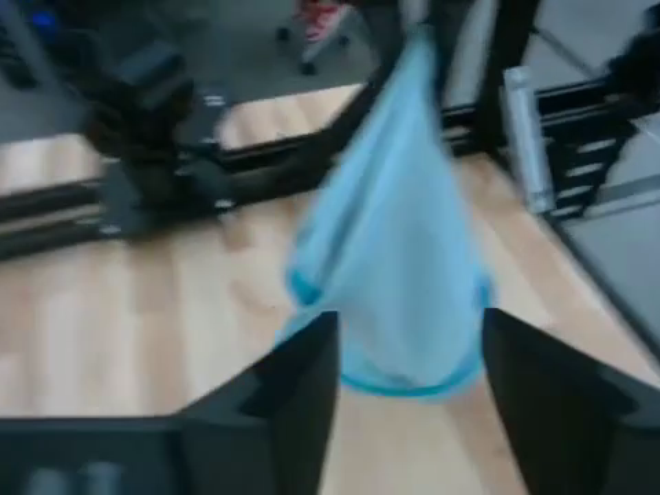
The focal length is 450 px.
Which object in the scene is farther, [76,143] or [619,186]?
[619,186]

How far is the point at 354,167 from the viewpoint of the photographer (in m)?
0.15

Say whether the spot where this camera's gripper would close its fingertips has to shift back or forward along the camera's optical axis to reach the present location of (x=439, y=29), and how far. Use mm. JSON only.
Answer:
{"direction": "forward", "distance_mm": 55}

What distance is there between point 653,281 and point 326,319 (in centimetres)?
167.3

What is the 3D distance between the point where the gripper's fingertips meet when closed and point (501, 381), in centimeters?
2.6

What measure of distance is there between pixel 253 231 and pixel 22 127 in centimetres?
206.0

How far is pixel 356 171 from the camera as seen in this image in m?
0.15

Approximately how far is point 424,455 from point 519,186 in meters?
0.30

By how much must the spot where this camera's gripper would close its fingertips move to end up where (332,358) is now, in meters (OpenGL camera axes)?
(-0.019, -0.003, 0.017)

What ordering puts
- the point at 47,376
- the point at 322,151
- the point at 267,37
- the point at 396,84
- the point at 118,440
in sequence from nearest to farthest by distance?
the point at 118,440, the point at 396,84, the point at 47,376, the point at 322,151, the point at 267,37

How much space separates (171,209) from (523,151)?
36.6 centimetres

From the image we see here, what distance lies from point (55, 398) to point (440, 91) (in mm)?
362

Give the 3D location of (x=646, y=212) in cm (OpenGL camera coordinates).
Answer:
(119.1, 13.2, -156.7)

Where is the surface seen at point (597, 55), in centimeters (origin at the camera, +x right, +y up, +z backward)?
(145.0, 104.1, -228.7)

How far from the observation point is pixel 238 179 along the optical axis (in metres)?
0.48

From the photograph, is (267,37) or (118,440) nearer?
(118,440)

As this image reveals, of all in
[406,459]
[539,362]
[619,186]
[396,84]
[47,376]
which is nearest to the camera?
[539,362]

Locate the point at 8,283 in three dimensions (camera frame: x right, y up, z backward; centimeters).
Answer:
(-29.4, -3.4, -43.2)

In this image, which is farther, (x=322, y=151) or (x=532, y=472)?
(x=322, y=151)

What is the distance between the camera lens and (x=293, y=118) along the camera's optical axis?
22.98 inches

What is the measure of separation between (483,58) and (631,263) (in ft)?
4.34

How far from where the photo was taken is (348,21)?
243.2cm

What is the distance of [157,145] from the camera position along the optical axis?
404mm

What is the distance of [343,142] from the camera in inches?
18.05

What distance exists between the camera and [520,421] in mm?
81

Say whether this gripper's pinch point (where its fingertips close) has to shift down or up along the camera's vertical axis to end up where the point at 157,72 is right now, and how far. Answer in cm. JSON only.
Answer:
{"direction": "up", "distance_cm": 15.7}

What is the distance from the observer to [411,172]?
0.491ft
